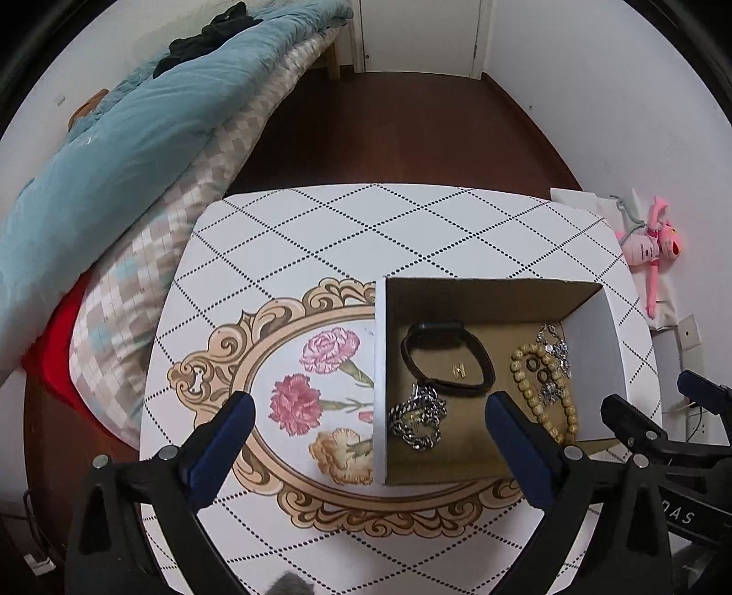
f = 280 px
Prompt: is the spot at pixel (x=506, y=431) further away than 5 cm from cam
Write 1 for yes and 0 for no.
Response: 1

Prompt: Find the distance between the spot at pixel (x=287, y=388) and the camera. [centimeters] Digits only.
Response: 21.0

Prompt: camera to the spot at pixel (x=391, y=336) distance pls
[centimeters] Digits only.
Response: 21.7

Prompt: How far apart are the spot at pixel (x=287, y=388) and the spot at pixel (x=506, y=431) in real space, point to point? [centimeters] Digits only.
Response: 16.8

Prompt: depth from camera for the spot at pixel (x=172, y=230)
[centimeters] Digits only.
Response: 29.5

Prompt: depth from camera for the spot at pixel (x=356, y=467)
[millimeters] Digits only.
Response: 183

